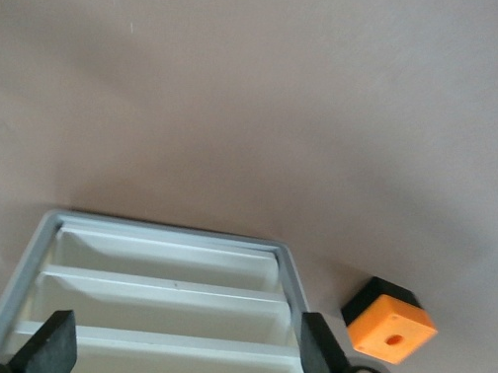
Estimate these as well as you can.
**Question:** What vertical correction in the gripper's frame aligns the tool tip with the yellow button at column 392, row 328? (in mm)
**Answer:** 134 mm down

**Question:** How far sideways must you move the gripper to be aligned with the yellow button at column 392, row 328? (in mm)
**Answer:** 229 mm right

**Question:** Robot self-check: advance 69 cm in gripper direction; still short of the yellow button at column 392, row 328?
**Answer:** no

